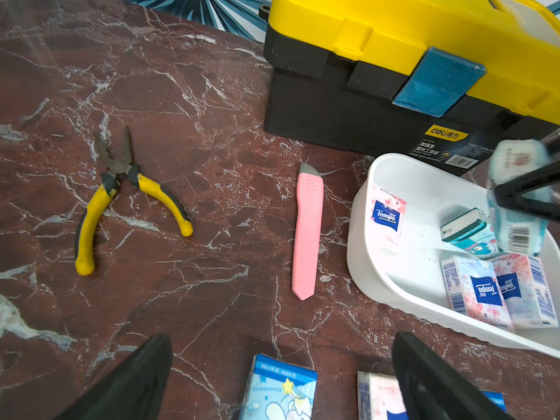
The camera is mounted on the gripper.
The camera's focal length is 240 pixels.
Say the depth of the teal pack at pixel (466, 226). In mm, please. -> 291 mm
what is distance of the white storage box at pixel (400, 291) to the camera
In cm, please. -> 20.0 cm
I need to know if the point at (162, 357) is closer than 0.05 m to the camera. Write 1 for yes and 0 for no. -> 0
